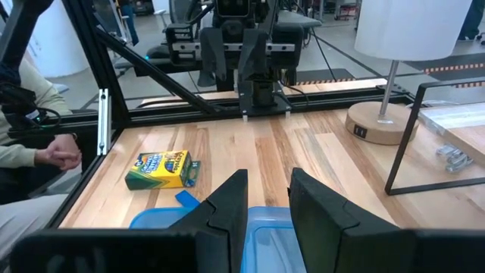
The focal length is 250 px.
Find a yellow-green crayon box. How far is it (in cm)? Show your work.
Position in the image: (162, 170)
Edges: (129, 172), (199, 167)
Apparent size = √((199 - 129)² + (172 - 167)²) = 70 px
Actual size ≈ 12.4 cm
Distance from the camera = focal length × actual size / apparent size = 250 × 12.4 / 70 = 44.3 cm
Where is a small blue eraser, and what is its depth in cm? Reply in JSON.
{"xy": [184, 197], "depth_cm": 40.6}
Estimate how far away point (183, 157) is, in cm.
45.3
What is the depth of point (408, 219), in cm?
34.3
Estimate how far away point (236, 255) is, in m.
0.071
